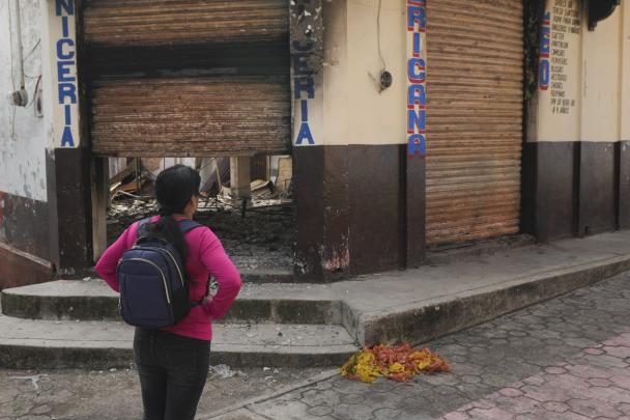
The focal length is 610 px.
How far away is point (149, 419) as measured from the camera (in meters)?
2.64

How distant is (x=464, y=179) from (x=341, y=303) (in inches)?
110

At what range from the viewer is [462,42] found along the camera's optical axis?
6.92m

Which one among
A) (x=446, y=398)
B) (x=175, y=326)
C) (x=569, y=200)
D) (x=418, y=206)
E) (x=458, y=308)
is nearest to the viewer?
(x=175, y=326)

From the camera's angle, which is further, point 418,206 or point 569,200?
point 569,200

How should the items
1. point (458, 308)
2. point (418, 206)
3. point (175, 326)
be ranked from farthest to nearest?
point (418, 206), point (458, 308), point (175, 326)

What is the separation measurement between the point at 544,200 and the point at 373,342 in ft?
13.6

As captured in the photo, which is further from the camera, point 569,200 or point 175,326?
point 569,200

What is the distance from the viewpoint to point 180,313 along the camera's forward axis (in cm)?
247

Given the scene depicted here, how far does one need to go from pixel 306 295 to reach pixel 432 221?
2.20 m

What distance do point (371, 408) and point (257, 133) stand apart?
9.27ft

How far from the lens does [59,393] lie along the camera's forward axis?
4.19m

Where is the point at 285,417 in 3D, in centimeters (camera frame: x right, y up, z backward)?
(-18, -126, -373)

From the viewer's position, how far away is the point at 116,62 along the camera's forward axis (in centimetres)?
574

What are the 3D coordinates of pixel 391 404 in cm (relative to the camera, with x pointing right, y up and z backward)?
(48, -123, -392)

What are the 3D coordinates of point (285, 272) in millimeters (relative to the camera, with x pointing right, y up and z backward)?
(-284, -587, -5779)

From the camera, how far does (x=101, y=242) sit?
613cm

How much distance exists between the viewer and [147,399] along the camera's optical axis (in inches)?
104

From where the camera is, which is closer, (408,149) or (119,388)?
(119,388)

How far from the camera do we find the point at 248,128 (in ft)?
18.7

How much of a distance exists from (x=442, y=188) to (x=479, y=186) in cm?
64

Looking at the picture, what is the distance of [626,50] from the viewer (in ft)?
29.4

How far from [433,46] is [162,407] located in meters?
5.16
